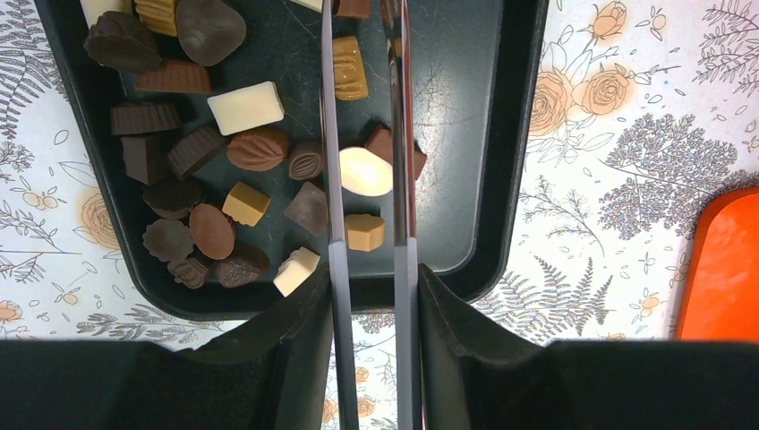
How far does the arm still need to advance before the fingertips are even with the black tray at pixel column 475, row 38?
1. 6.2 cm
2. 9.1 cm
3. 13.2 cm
3. 13.2 cm

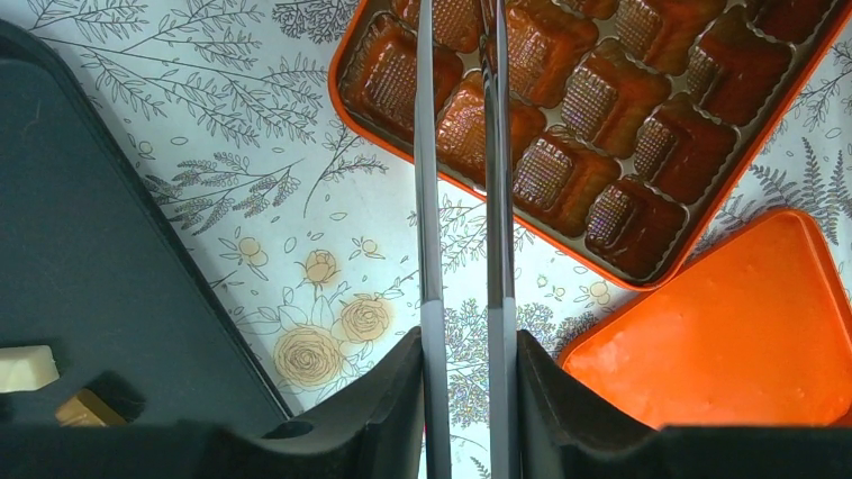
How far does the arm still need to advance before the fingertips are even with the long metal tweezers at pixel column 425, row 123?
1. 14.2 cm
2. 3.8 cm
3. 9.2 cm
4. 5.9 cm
2. 3.8 cm

